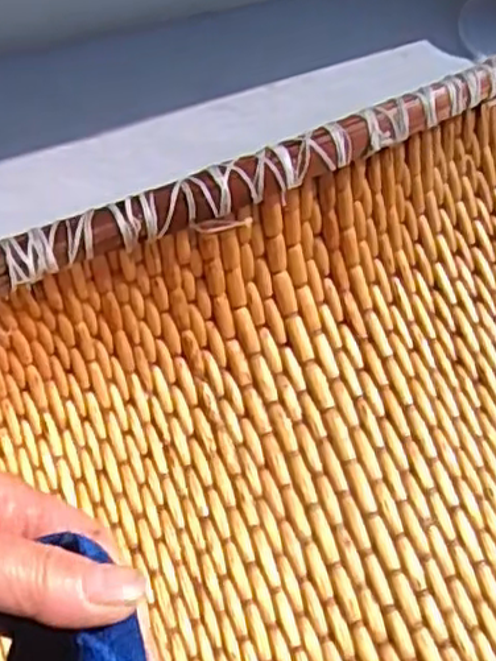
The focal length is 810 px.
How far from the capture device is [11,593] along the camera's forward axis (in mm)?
227

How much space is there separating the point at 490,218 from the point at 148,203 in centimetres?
24.0

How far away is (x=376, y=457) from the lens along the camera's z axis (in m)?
0.48

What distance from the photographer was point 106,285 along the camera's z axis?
1.477ft

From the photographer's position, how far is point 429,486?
1.569ft

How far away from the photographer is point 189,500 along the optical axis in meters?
0.47

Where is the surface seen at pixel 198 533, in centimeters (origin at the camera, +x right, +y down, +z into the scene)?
(-2.8, 11.4, 46.2)

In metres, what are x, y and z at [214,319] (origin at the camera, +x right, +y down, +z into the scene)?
(-0.021, -0.007, 0.492)

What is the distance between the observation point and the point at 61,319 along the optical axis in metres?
0.45

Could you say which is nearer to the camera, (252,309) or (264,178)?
(264,178)

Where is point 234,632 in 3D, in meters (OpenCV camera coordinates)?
(-0.007, 0.160, 0.441)

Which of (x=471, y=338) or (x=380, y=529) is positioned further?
(x=471, y=338)

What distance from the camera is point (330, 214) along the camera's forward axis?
487mm

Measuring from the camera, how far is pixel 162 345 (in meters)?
0.49

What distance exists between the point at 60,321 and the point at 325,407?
0.546 ft

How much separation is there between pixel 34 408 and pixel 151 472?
3.05 inches

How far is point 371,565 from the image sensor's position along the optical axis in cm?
45.6

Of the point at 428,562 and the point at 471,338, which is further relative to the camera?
the point at 471,338

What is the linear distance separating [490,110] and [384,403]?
0.20m

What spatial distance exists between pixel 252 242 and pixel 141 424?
12.7 cm

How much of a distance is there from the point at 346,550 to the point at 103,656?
0.812ft
